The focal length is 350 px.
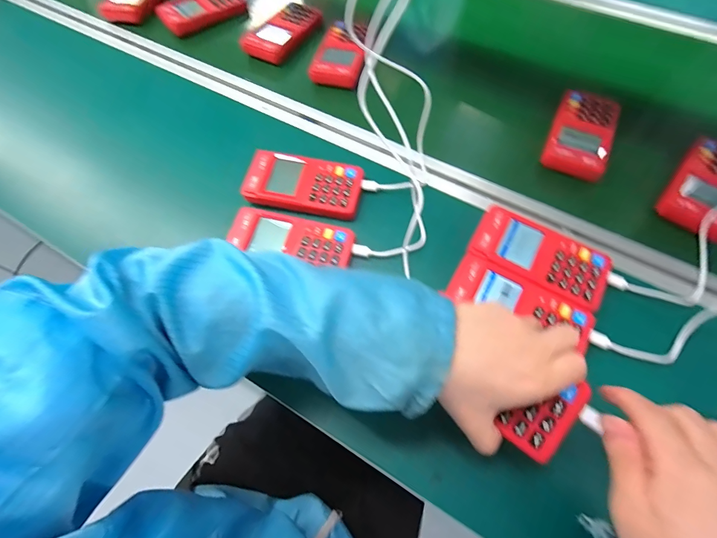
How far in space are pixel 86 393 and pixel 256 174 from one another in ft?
0.971

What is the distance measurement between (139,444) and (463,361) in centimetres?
22.4

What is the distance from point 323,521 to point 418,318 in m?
0.299

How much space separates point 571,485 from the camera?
26.3 cm

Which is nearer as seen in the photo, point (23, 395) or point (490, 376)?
point (23, 395)

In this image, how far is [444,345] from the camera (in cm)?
22.4

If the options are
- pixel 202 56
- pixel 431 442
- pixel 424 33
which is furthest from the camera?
pixel 424 33

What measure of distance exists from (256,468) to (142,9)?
776 mm

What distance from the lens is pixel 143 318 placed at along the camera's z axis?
21.3 centimetres

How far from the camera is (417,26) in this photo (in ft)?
3.648

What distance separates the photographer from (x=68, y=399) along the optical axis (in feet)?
0.573

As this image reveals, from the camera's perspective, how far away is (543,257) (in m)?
0.359

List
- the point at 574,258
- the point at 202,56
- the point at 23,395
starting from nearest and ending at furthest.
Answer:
the point at 23,395 → the point at 574,258 → the point at 202,56

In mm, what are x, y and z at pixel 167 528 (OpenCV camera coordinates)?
(-123, 167, 226)

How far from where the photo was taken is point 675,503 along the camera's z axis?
0.189m

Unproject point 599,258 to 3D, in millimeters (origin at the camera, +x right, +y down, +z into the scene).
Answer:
(251, -11, 354)

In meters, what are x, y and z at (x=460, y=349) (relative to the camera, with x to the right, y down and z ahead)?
(0.068, 0.053, 0.228)

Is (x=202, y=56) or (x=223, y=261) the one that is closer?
(x=223, y=261)

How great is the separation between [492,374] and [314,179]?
29.0cm

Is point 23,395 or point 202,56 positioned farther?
point 202,56

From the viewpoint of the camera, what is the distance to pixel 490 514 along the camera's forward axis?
0.924 ft

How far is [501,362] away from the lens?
9.18 inches

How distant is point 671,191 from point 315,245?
41.5cm
